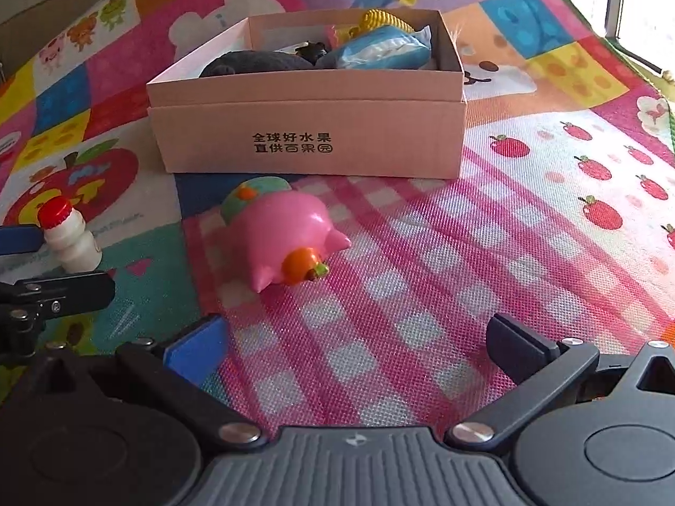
the pink pig toy seen at (280, 232) width ... 4 cm
distant one of the pink cardboard box seen at (322, 119), the pink pig toy seen at (280, 232) ... The pink cardboard box
